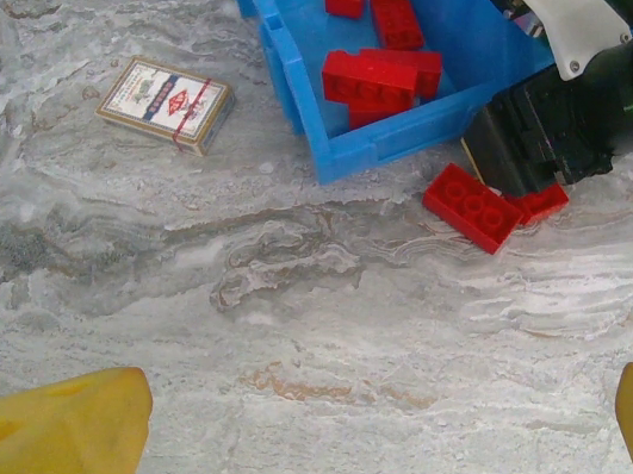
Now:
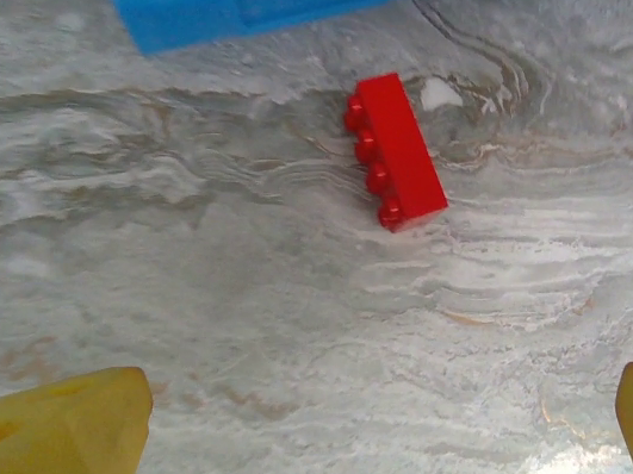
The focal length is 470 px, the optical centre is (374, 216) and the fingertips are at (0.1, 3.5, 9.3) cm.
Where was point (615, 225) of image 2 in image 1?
out of view
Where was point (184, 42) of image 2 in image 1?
[345, 174]
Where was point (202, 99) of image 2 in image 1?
[349, 206]
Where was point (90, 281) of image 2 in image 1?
[297, 325]
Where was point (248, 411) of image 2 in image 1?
[404, 403]
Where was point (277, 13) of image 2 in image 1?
[397, 151]
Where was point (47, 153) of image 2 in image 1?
[262, 248]
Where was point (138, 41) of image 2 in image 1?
[322, 177]
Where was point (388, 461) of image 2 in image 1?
[501, 434]
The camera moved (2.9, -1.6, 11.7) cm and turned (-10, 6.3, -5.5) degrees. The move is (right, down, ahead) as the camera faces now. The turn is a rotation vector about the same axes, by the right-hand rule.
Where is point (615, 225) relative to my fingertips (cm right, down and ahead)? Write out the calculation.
In image 1: out of view, so can't triangulate
Depth by eye ≈ 23.8 cm
Right of the camera ≈ 12.4 cm
Down from the camera ≈ 0.5 cm
From the fingertips = (right, down, depth) - fingertips = (12.4, 0.5, 23.8) - (0.1, 3.5, 9.3) = (12.3, -3.0, 14.5) cm
Would the fingertips close on that exact spot? no
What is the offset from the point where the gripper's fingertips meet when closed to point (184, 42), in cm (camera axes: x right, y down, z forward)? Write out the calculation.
In image 1: (345, 174)
Lens distortion: small
Corrected for the turn = (345, 174) rotated by (10, -6.3, 5.5) degrees = (299, 83)
Parallax in x = 299 - 184 = 115 px
Pixels from centre = 299 - 374 = -75 px
Depth = (focal length · move right - pixels from centre · move ahead) / parallax = (470 · 2.9 - (-75) · 11.7) / 115 = (1363 - (-877.5)) / 115 = 2240.5 / 115 = 19.5 cm
Right of the camera = (x - centre x) · depth / focal length = (184 - 374) · 19.5 / 470 = -7.9 cm
Down from the camera = (y - centre y) · depth / focal length = (42 - 216) · 19.5 / 470 = -7.2 cm
From the fingertips = (right, down, depth) - fingertips = (-7.9, -7.2, 19.5) - (0.1, 3.5, 9.3) = (-8.0, -10.7, 10.2) cm
Would the fingertips close on that exact spot? no
